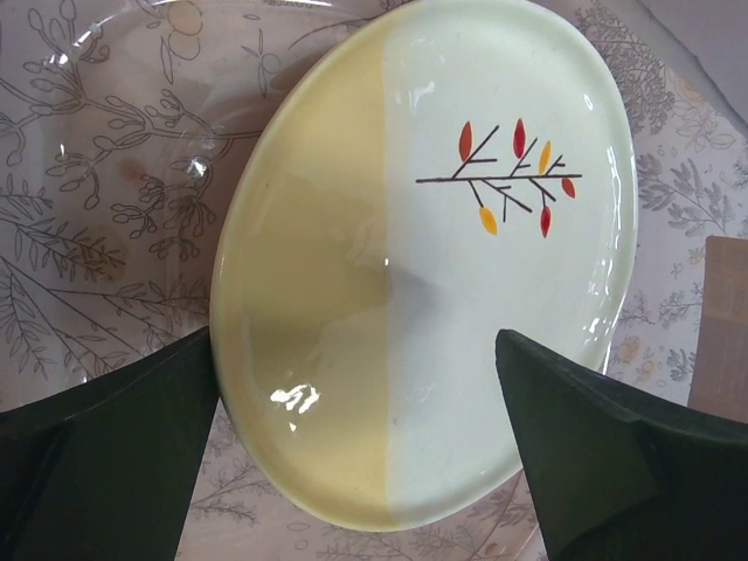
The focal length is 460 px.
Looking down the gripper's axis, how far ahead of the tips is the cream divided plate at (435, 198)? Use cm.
5.3 cm from the fingertips.
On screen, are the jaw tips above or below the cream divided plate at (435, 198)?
In the picture, the jaw tips are below the cream divided plate at (435, 198).
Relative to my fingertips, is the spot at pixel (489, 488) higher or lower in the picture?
In the picture, the spot at pixel (489, 488) appears lower than the fingertips.
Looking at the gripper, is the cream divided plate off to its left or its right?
Right for the cream divided plate.
